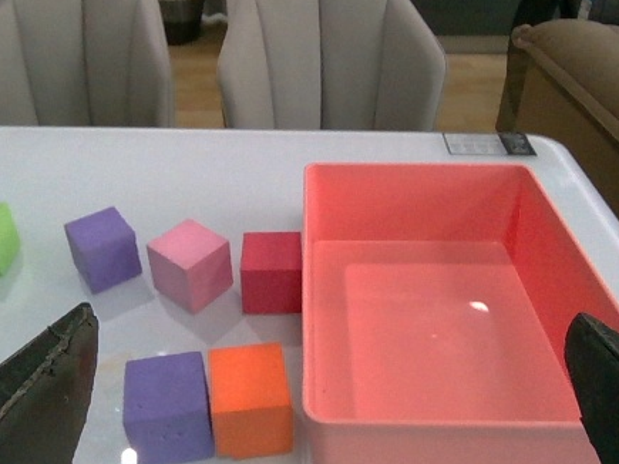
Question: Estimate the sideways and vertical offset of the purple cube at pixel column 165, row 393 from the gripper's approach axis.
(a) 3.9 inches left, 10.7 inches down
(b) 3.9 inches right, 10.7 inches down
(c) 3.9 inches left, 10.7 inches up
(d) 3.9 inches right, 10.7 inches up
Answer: (a)

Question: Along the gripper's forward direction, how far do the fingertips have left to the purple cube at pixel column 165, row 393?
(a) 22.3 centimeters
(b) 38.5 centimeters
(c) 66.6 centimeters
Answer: (a)

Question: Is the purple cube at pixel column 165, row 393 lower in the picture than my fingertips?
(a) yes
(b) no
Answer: (a)

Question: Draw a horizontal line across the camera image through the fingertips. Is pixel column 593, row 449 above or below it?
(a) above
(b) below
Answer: (b)

